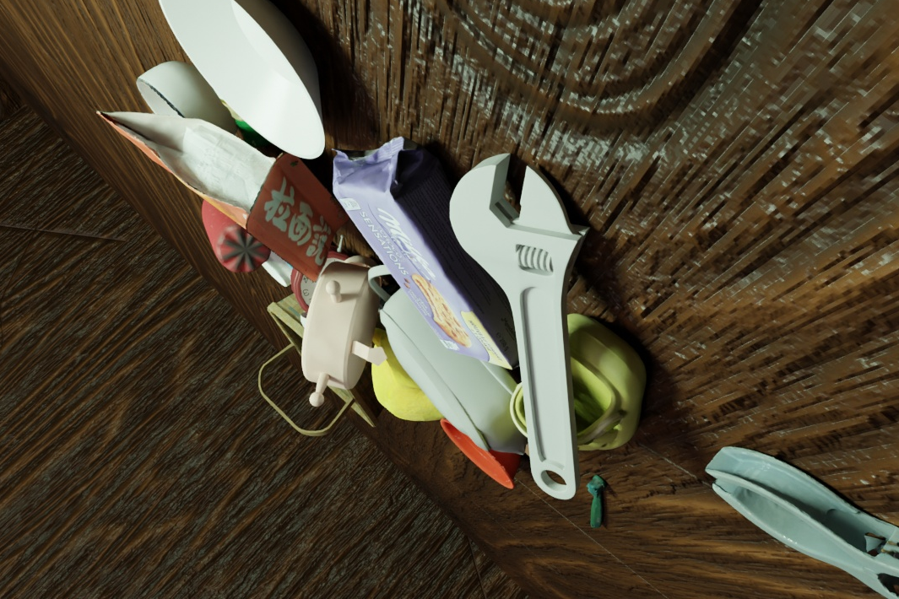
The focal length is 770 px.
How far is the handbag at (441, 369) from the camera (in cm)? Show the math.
Edge pixels: (379, 317), (525, 439)
True span ≈ 19.2 cm
Span in pixels = sqrt((525 - 379)^2 + (439 - 317)^2) = 190 px
Depth = focal length * true span / span in pixels = 770 * 19.2 / 190 = 77.8 cm
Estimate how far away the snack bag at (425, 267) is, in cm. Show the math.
Edge pixels: (368, 151), (513, 368)
True span ≈ 19.9 cm
Span in pixels = sqrt((513 - 368)^2 + (368 - 151)^2) = 261 px
Depth = focal length * true span / span in pixels = 770 * 19.9 / 261 = 58.7 cm
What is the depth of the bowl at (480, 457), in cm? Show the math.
Edge pixels: (440, 424), (520, 463)
True span ≈ 11.9 cm
Span in pixels = sqrt((520 - 440)^2 + (463 - 424)^2) = 89 px
Depth = focal length * true span / span in pixels = 770 * 11.9 / 89 = 103.0 cm
